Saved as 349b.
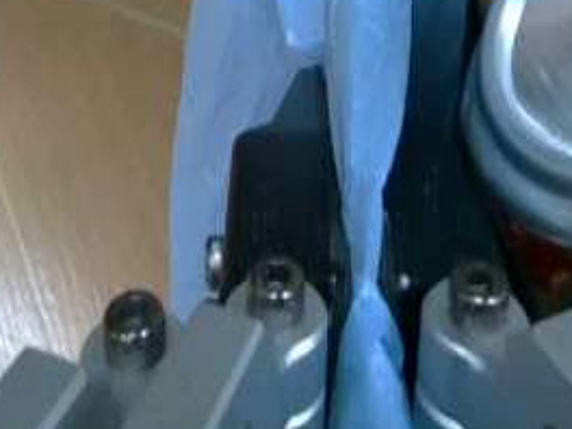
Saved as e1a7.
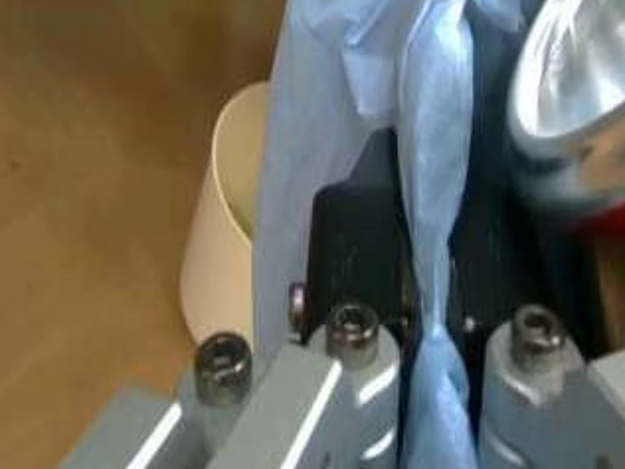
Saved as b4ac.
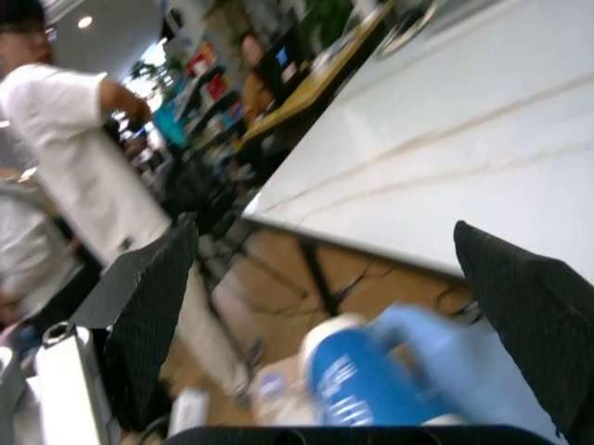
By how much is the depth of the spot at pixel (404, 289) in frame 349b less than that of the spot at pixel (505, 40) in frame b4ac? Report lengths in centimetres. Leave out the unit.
38
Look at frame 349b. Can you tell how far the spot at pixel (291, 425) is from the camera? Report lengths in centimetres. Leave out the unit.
9
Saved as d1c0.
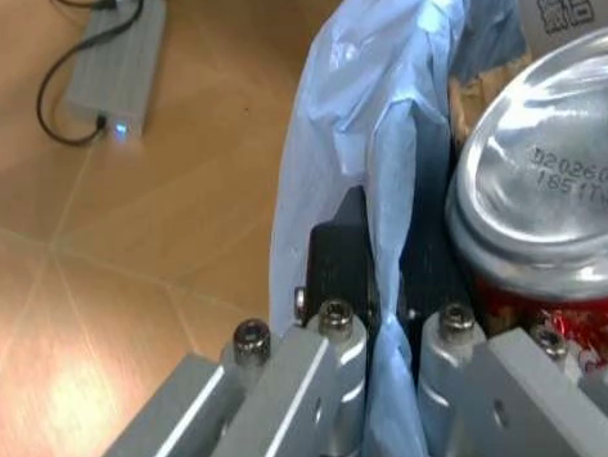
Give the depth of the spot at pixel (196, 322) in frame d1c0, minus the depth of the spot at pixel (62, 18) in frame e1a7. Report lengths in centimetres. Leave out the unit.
-26
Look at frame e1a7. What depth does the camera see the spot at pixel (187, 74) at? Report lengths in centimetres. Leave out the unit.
111
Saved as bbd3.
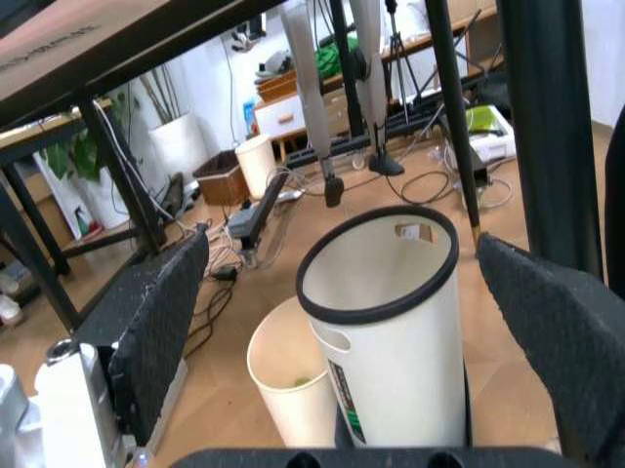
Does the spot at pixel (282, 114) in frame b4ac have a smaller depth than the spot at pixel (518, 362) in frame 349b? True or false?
false
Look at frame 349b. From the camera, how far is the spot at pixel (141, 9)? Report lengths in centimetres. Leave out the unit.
38
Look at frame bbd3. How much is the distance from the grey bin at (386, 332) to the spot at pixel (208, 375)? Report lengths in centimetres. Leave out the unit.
88
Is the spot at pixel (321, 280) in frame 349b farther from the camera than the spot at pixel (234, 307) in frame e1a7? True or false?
false
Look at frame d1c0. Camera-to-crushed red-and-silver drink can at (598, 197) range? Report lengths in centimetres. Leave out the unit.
9
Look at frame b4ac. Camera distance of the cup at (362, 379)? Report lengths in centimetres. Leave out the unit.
18
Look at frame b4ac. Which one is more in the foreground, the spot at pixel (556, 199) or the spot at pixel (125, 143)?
spot at pixel (556, 199)
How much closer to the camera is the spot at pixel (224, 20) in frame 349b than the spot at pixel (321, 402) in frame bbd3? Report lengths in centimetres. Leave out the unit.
44
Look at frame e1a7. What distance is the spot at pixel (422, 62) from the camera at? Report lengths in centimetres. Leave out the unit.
10
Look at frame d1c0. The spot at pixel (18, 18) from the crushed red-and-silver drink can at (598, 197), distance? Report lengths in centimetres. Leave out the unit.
108
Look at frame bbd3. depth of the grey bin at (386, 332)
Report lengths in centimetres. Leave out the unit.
35
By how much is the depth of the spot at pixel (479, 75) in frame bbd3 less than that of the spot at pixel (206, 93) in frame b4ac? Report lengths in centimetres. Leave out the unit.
111
